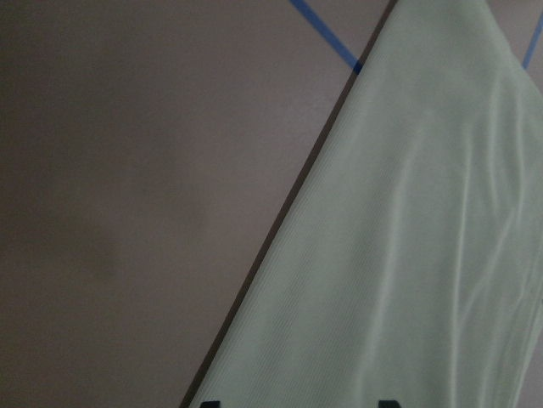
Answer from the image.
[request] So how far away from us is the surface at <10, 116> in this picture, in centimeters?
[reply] 18.0 cm
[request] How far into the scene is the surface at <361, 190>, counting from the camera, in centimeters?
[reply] 28.5 cm
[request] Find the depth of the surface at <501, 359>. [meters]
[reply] 0.368 m
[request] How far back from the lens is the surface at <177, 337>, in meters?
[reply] 0.220 m
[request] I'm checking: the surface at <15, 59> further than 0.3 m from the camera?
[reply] no
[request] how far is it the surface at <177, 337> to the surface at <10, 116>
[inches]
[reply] 5.5 in
